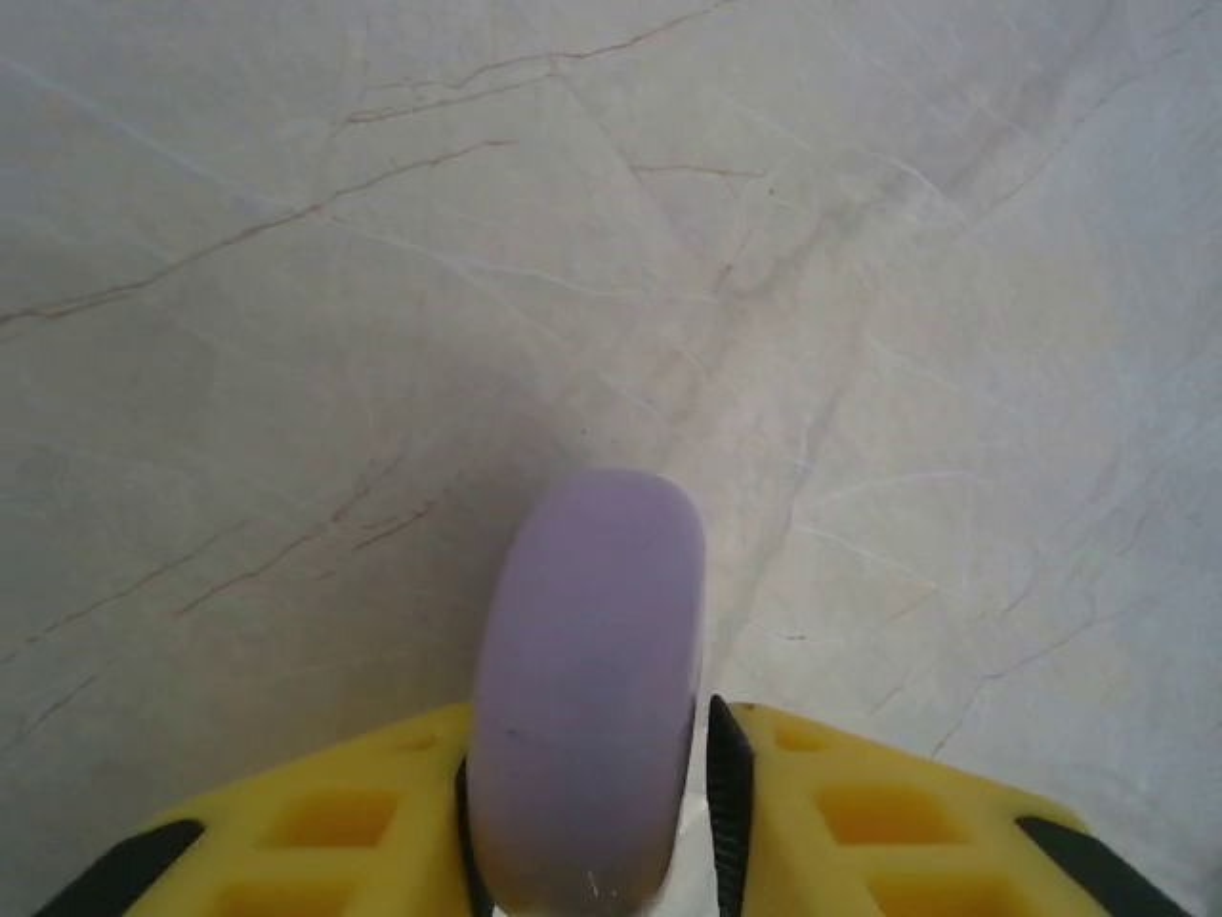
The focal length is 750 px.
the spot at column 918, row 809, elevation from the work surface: 2.2 in.
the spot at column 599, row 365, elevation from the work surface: 0.0 in.
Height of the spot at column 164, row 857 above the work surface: 1.0 in.
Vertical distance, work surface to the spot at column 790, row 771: 1.8 in.
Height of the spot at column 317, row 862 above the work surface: 1.3 in.
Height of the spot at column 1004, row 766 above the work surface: 0.0 in.
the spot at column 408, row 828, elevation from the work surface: 1.3 in.
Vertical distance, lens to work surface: 3.4 in.
